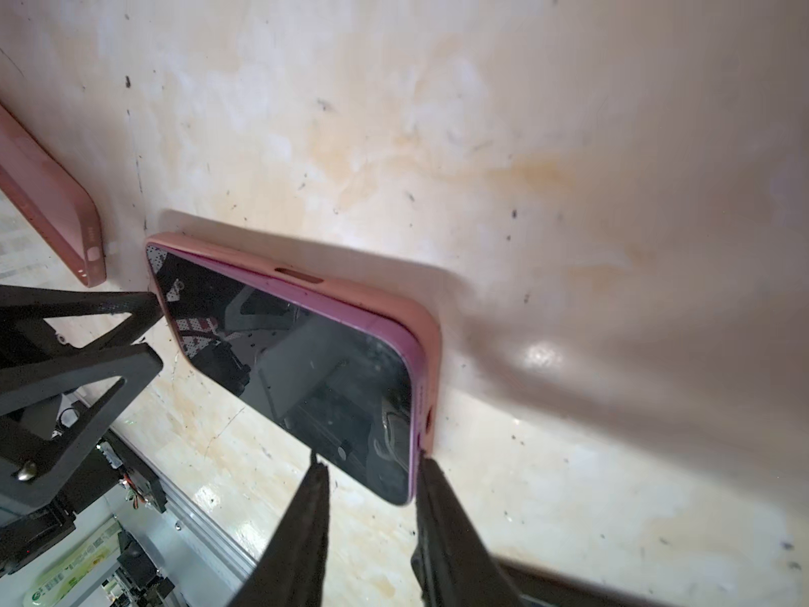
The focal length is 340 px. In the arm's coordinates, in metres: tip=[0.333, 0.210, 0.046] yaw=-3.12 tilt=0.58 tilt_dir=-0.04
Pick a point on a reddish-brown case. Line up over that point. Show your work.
Reddish-brown case: at (22, 173)
Where the gripper would land: (397, 445)
Error right in the picture ≈ -0.318 m
Error up in the picture ≈ 0.059 m
Picture right, in the arm's axes = (cos(yaw), sin(yaw)) = (cos(-3.12), sin(-3.12)) = (-1.000, -0.022)
Picture up, in the arm's axes = (-sin(yaw), cos(yaw)) = (0.022, -1.000)
Move = error right * picture right + error up * picture up = -0.318 * (-1.000, -0.022) + 0.059 * (0.022, -1.000) = (0.319, -0.052) m
Target = tip + move = (0.333, 0.210) + (0.319, -0.052) = (0.652, 0.158) m
Length of the move = sqrt(0.319^2 + (-0.052)^2) = 0.323 m
Lined up to begin with (within 0.02 m)? 0.323 >= 0.02, so no
